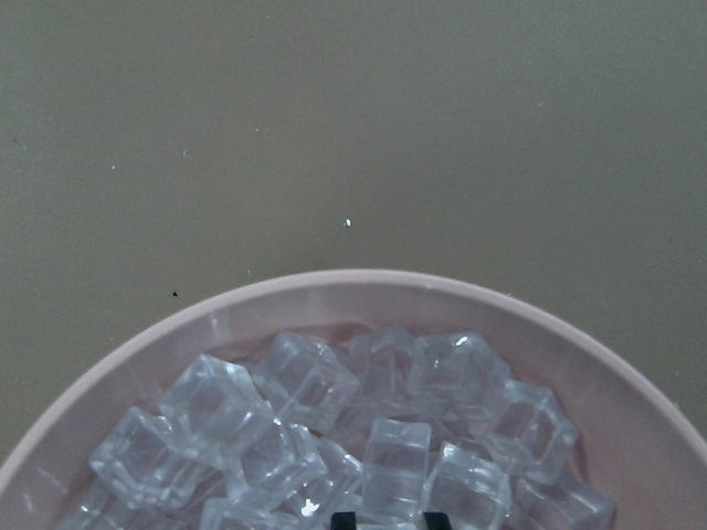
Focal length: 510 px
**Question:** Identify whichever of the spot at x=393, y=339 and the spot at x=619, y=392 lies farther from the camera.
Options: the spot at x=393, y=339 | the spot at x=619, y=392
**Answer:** the spot at x=619, y=392

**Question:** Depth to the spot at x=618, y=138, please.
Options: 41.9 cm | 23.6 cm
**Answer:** 23.6 cm

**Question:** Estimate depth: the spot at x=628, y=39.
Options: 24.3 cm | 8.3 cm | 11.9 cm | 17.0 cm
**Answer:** 24.3 cm

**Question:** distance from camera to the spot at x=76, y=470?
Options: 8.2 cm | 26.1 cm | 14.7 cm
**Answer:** 14.7 cm

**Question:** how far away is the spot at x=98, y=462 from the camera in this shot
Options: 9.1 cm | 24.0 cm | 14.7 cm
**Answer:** 14.7 cm

